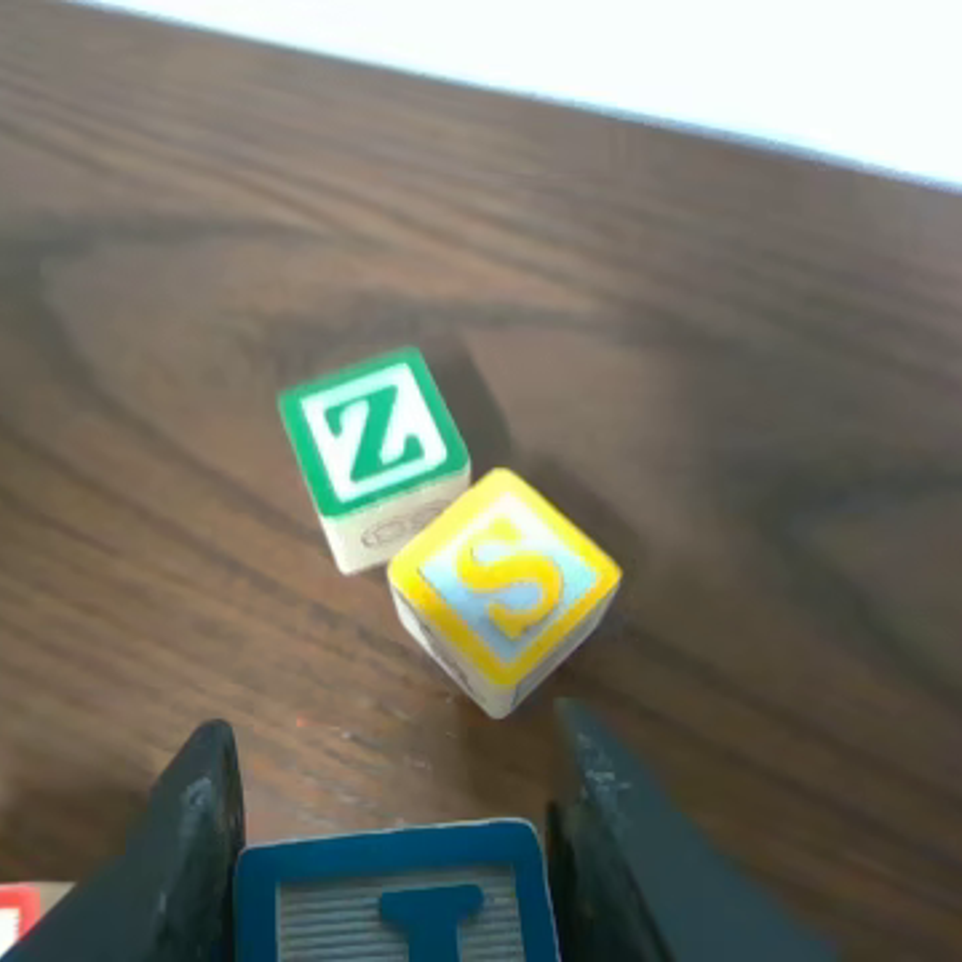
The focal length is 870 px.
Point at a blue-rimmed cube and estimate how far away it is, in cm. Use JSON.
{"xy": [426, 893], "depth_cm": 7.6}
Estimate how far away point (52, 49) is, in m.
0.269
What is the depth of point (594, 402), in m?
0.197
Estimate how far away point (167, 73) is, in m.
0.259
